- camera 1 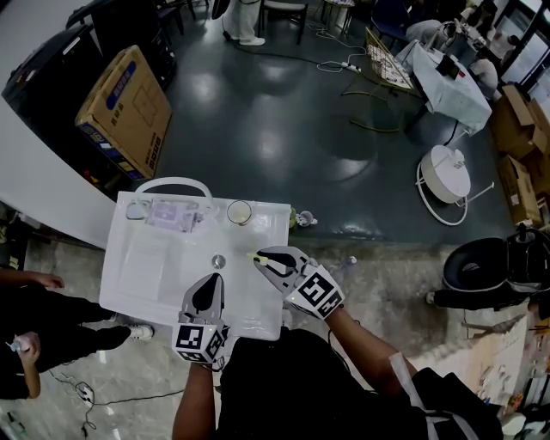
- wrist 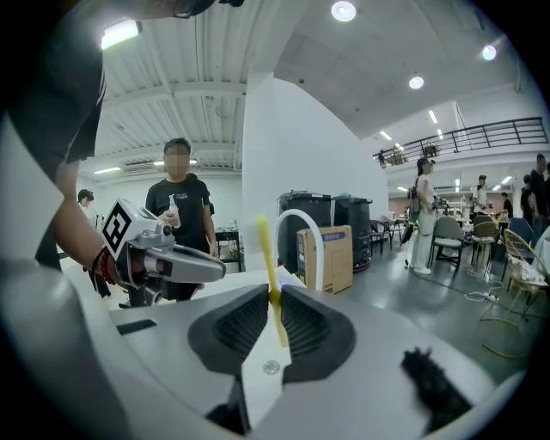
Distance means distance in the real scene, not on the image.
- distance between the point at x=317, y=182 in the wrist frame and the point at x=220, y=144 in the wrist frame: 2.49 m
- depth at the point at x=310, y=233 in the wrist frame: 1.08 m
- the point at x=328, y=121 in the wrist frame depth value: 2.08 m
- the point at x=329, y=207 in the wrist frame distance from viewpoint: 1.40 m
